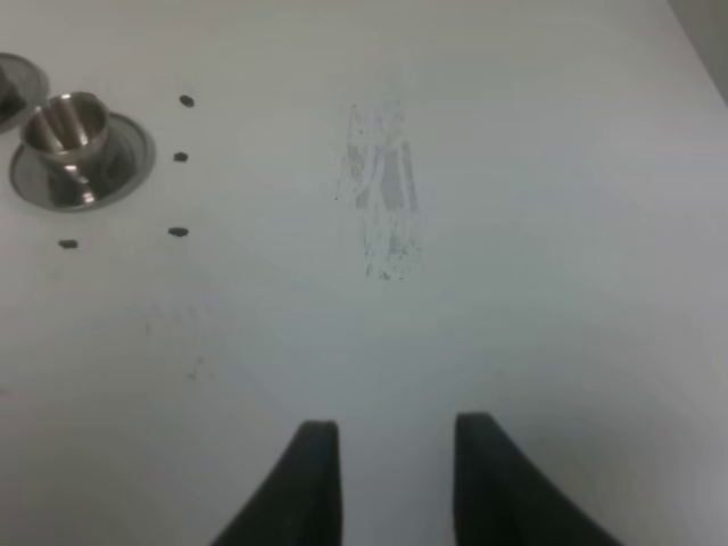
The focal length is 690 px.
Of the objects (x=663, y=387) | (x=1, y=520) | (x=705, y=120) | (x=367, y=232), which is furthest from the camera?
(x=705, y=120)

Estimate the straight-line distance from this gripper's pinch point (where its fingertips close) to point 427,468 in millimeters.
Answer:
268

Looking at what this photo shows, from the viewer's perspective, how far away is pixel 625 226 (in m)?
0.473

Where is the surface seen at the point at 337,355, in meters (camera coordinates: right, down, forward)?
(-0.017, 0.049, 0.413)

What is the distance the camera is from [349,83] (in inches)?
21.58

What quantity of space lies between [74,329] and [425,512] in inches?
9.18

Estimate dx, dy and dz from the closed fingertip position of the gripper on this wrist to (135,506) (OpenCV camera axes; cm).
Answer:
(-12.2, 9.1, 24.2)

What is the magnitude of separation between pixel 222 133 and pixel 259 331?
17.3 cm

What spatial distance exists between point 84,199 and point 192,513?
0.228m

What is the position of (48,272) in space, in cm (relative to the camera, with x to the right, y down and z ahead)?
(-20.2, -0.1, 44.4)

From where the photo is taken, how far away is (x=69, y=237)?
1.507 ft

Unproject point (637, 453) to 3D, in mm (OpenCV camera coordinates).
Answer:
(148, 98, 383)

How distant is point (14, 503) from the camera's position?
1.190ft

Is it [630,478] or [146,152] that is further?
[146,152]

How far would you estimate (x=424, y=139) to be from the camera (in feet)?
1.692

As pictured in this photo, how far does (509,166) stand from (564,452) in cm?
21.2

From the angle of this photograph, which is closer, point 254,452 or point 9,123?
point 254,452

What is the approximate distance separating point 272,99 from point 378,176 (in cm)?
11.2

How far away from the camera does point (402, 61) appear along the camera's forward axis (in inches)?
22.22

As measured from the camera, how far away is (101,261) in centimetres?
44.9

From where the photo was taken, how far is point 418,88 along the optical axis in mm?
547

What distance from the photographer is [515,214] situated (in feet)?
1.565

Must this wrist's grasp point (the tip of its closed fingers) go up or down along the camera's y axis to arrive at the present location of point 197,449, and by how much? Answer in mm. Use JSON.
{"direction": "down", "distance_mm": 66}

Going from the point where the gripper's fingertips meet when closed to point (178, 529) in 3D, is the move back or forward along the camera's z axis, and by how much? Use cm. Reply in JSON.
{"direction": "forward", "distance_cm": 23.6}

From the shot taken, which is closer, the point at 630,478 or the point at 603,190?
the point at 630,478

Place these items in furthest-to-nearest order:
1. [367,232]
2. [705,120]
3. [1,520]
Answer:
1. [705,120]
2. [367,232]
3. [1,520]

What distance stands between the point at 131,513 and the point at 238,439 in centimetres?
6.4
